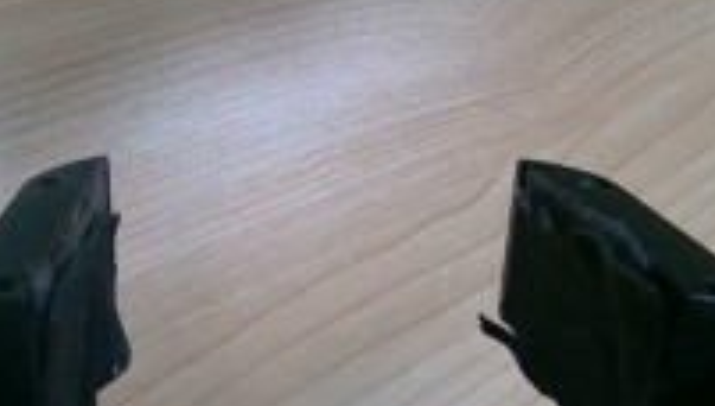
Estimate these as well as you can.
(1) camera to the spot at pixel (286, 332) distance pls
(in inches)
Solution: 6.4 inches
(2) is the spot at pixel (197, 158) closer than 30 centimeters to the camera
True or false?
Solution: True
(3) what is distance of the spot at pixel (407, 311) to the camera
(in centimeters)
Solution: 17.7 centimeters
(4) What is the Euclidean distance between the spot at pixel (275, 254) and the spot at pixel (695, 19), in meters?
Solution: 0.158 meters
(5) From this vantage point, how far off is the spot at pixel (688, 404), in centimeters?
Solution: 7.9 centimeters
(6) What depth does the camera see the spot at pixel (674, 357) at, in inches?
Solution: 3.0 inches
